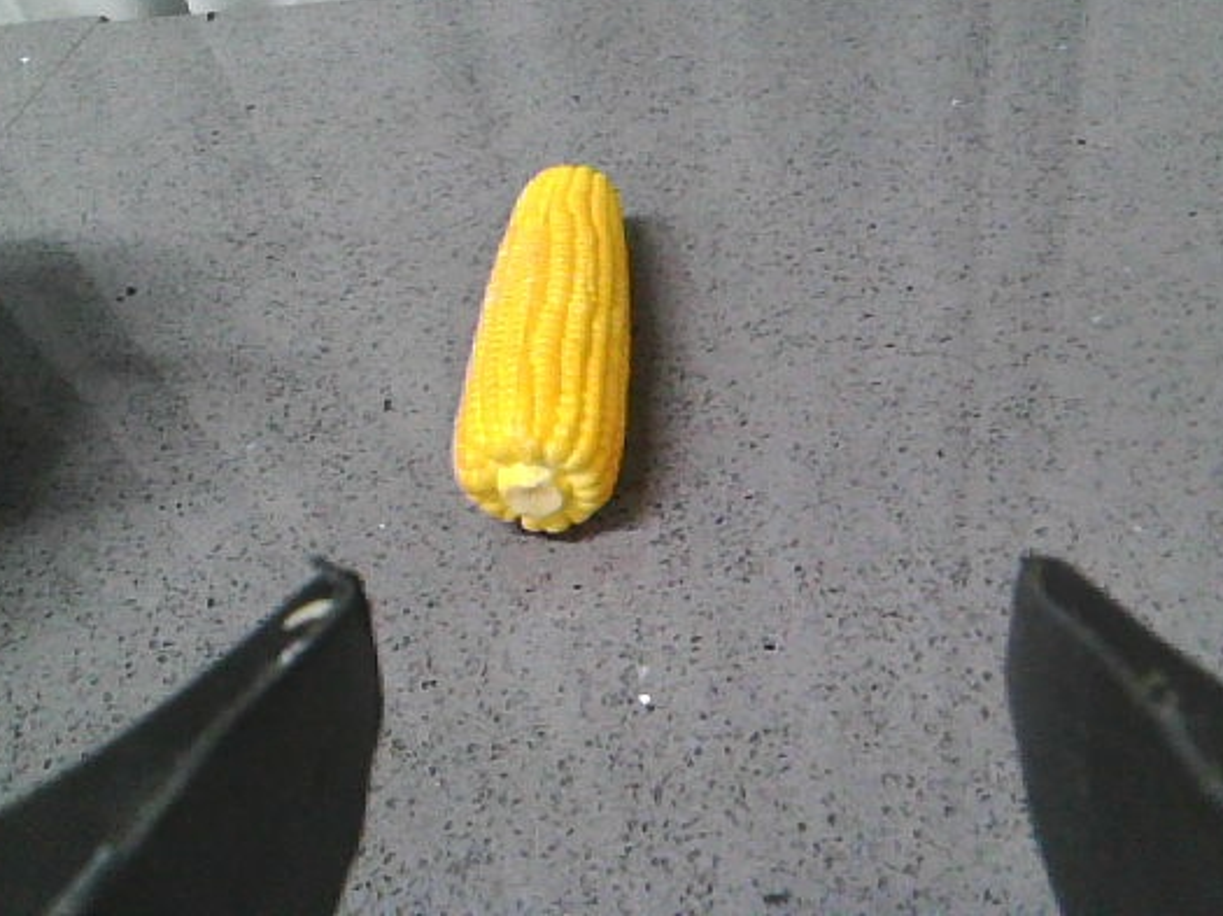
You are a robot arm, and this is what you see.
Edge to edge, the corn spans 5.0 cm.
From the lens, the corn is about 32.8 cm away.
